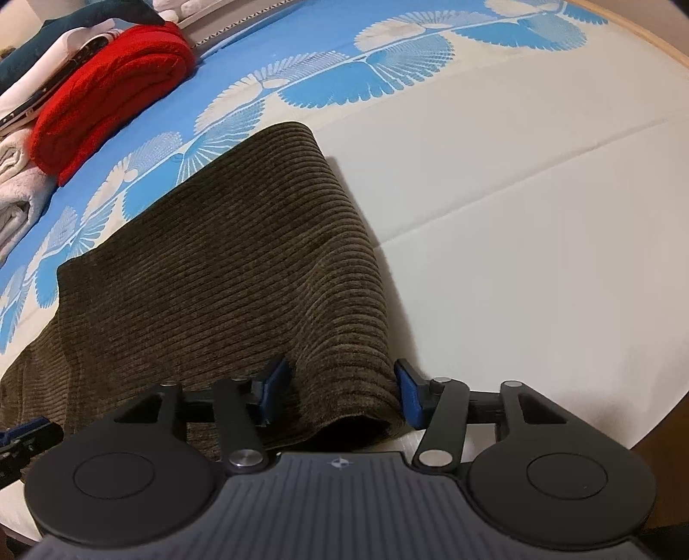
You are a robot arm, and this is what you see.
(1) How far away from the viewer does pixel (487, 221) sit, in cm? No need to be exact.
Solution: 21 centimetres
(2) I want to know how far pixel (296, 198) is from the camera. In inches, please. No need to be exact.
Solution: 8 inches
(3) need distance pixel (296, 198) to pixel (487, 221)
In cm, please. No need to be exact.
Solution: 13 centimetres
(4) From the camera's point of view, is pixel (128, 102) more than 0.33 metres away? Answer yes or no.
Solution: Yes
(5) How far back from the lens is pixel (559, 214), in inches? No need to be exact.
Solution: 8 inches
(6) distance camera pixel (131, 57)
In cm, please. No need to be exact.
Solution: 55 centimetres
